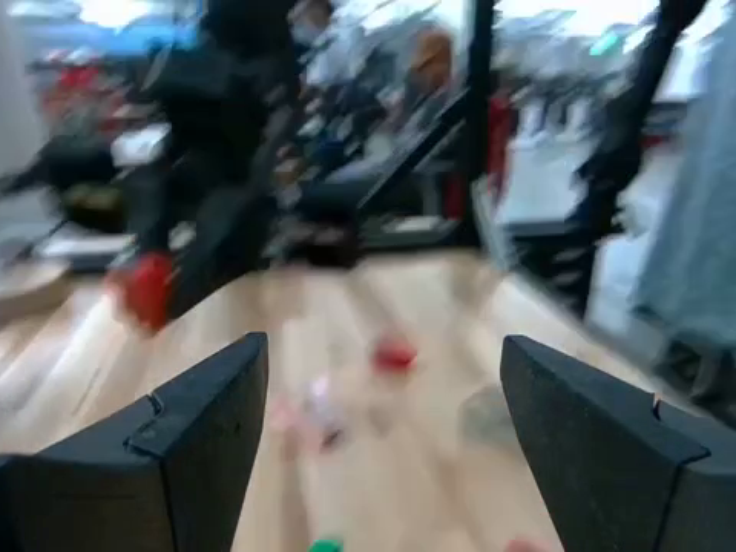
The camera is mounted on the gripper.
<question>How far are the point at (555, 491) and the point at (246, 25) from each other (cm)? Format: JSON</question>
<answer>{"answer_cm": 30.0}</answer>
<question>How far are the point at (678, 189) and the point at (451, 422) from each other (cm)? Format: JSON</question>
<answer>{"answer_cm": 190.9}</answer>
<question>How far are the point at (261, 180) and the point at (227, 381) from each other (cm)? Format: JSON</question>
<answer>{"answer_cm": 22.7}</answer>
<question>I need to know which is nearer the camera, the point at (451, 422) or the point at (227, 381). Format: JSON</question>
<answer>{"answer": "point at (227, 381)"}</answer>
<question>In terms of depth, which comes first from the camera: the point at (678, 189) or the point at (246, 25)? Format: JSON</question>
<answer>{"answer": "point at (246, 25)"}</answer>
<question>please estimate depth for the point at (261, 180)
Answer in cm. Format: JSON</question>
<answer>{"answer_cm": 29.1}</answer>
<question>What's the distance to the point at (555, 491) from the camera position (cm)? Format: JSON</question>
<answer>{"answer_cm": 8.8}</answer>
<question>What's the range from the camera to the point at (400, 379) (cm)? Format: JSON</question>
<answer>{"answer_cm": 46.0}</answer>
